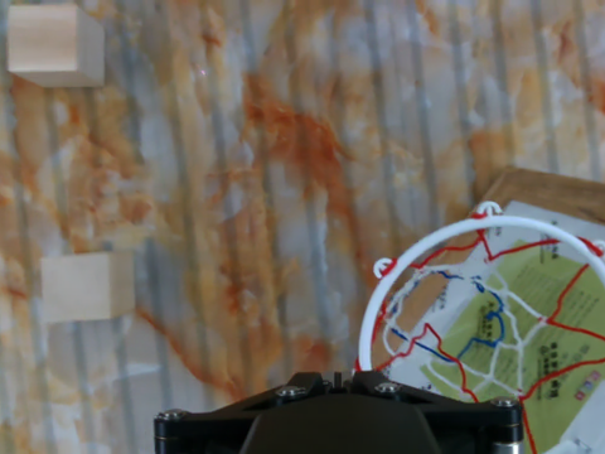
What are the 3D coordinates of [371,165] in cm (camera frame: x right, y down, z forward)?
(6.8, -6.0, 55.8)

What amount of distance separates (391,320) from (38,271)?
1.150 feet

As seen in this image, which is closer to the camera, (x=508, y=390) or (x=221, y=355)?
(x=508, y=390)

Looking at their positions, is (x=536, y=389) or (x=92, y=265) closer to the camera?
(x=536, y=389)

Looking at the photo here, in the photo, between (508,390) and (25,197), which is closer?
(508,390)

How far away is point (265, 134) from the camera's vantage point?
22.28 inches

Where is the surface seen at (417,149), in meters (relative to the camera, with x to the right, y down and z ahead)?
(0.113, -0.076, 0.554)

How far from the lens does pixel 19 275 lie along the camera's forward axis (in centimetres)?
58.4

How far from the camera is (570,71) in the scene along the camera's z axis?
0.54 meters

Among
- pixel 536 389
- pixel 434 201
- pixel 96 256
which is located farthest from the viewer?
pixel 434 201

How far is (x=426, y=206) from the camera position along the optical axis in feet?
1.82

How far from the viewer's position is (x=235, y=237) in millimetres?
568

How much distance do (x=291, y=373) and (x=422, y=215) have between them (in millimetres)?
204

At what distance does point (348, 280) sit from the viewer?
560mm

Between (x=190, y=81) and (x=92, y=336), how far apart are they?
0.27 metres

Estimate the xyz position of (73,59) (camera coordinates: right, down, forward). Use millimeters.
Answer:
(-199, -145, 516)

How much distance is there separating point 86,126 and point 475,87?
1.260 ft

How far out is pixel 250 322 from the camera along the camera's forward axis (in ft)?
1.86

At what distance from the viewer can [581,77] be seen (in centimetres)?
54.2

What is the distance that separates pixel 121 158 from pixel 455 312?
353mm

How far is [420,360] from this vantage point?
0.49 meters

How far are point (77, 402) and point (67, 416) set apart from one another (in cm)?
1.7

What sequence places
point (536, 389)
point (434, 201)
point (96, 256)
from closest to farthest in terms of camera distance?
point (536, 389), point (96, 256), point (434, 201)
